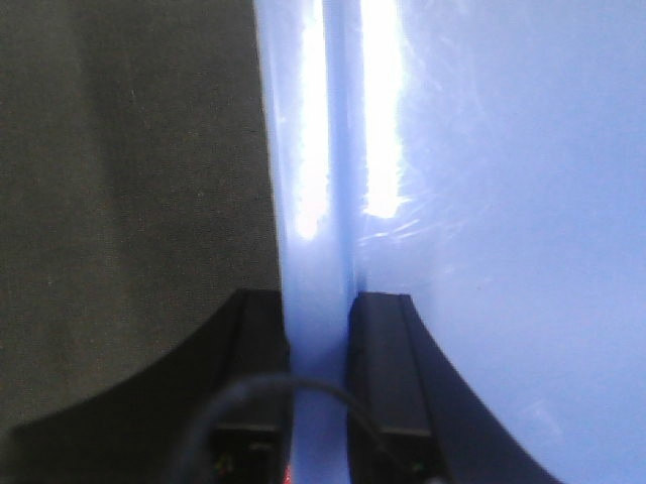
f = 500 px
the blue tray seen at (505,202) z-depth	0.149 m.
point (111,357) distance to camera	0.324 m.
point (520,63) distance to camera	0.139 m.
